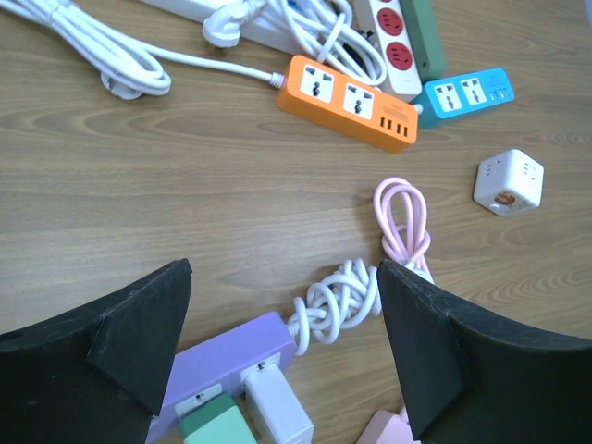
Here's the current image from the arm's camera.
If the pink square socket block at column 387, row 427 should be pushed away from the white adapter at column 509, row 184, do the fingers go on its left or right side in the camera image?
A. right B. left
A. right
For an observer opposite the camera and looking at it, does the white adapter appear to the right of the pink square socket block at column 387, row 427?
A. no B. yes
A. no
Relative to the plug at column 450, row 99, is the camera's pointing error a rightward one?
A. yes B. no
B. no
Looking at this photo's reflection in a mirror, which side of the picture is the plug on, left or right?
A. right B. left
B. left
